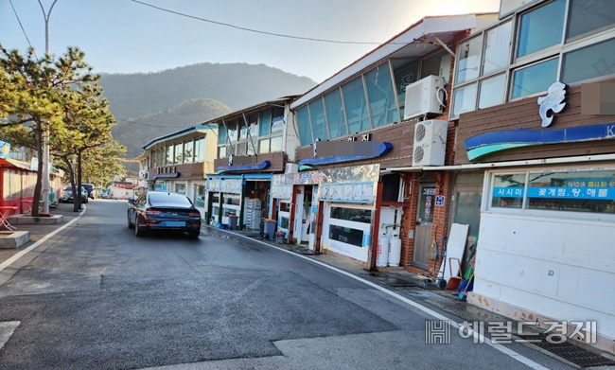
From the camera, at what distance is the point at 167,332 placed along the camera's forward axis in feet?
13.4

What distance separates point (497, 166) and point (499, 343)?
10.2 feet

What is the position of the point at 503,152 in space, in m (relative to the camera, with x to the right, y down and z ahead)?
(3.49, -0.57, 6.45)

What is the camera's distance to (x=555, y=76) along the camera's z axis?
6.08m

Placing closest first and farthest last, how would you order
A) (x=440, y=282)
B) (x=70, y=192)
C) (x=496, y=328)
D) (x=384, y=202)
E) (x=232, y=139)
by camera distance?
1. (x=496, y=328)
2. (x=440, y=282)
3. (x=384, y=202)
4. (x=232, y=139)
5. (x=70, y=192)

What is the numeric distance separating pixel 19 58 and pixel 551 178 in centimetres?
1631

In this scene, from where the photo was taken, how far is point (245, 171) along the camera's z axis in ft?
62.0

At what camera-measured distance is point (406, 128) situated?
369 inches

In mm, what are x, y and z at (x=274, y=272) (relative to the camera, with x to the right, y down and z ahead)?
(-689, 1836, 7656)

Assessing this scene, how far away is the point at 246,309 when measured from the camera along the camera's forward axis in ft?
16.4

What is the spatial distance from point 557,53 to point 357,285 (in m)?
5.41

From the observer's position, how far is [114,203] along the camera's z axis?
3781cm

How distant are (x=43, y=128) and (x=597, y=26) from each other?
16745 mm

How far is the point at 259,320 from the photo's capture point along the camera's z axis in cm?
465

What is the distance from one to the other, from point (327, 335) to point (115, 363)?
7.40 feet

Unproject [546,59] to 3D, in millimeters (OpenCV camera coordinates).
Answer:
(4158, -2190, 6316)

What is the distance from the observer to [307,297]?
5883 mm

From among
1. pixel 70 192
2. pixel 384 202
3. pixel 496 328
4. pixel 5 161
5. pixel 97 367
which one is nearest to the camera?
pixel 97 367

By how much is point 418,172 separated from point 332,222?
3413mm

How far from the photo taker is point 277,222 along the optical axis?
1515 cm

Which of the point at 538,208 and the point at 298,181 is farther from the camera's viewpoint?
the point at 298,181

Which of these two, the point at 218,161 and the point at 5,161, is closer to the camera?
the point at 5,161

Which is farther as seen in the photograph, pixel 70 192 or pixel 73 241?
pixel 70 192
